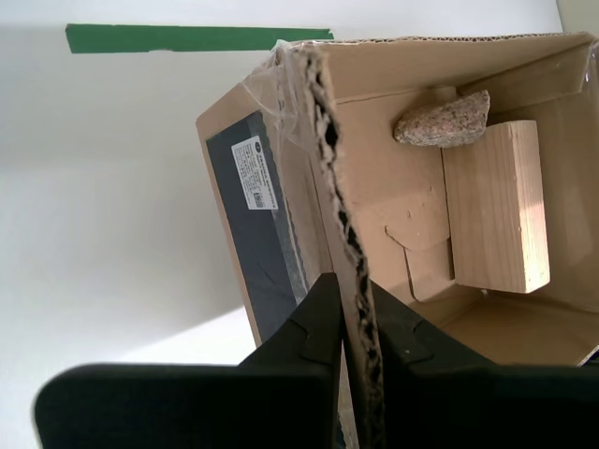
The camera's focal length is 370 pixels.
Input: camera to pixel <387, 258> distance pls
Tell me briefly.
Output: I'd estimate 27.6 centimeters.
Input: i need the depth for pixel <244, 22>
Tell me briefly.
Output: 22.0 centimeters or so.
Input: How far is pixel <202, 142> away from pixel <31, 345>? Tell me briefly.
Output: Looks like 12.9 centimeters.
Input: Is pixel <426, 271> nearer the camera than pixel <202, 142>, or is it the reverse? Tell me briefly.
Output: The nearer one is pixel <202, 142>.
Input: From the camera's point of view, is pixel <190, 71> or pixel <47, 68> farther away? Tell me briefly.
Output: Pixel <190, 71> is deeper.
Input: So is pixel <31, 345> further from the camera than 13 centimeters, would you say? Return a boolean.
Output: True
